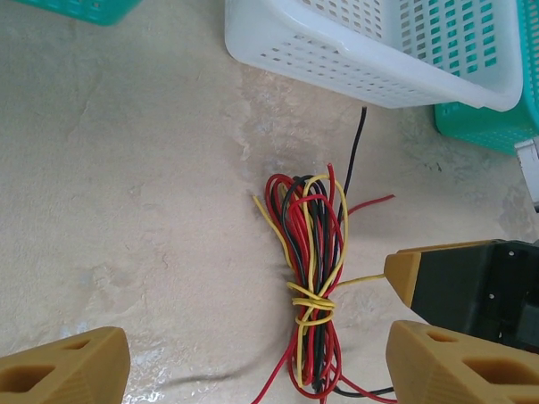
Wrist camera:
Does sliding the teal basket at [484, 127] across to the white basket at [393, 53] bring it closer to the camera or take it farther from the camera? Answer in JSON. -> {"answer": "closer"}
Find the teal basket at [484, 127] in the image. Is the white basket at [393, 53] to the right or left of it? Answer in JSON. -> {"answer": "left"}
Based on this camera view, which vertical direction (up or down) moves the gripper away from the white basket at [393, 53]? Answer in JSON. -> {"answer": "down"}
